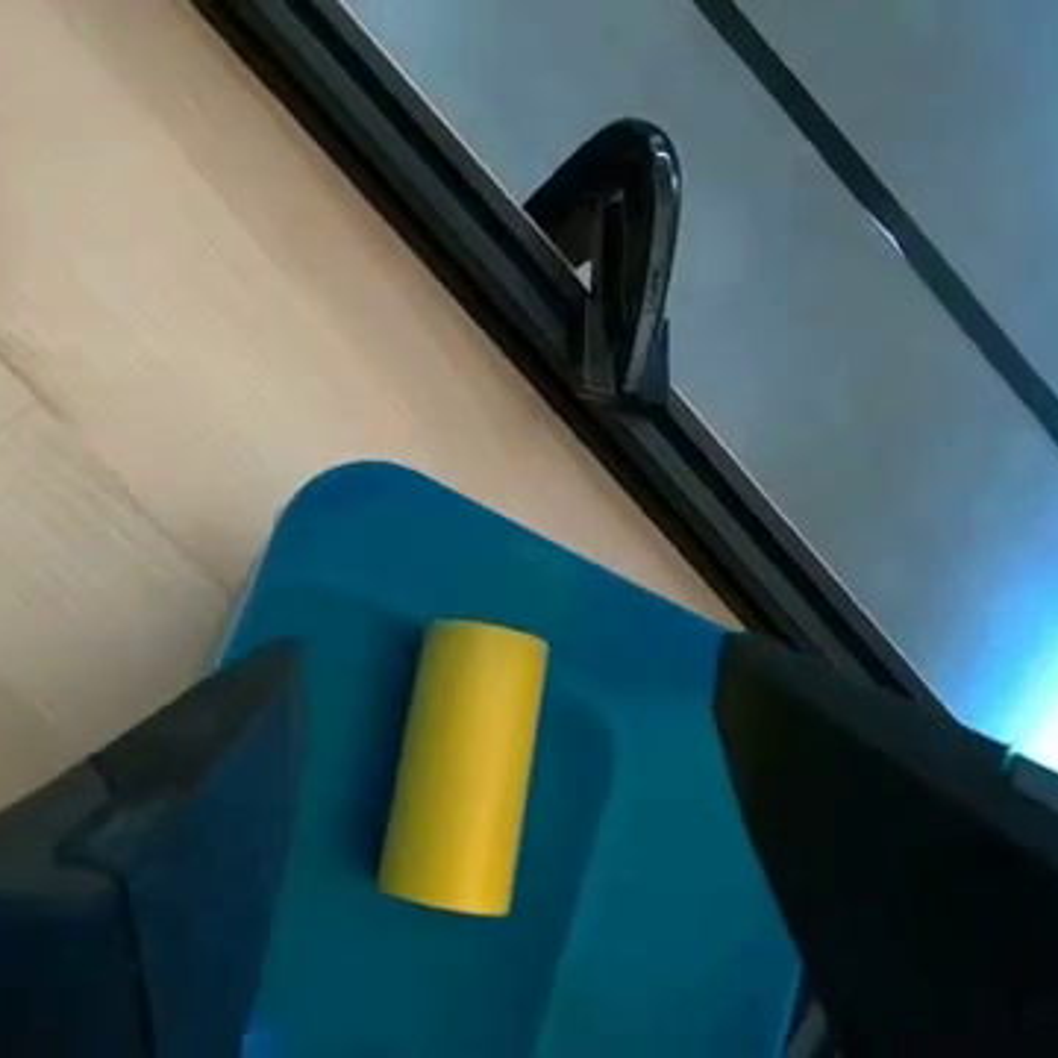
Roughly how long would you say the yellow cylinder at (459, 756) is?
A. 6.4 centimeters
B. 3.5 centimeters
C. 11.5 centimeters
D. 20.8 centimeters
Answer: A
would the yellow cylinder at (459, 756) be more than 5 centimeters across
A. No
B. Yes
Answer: A
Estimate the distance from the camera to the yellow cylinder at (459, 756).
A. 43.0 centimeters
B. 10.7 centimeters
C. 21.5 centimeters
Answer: C
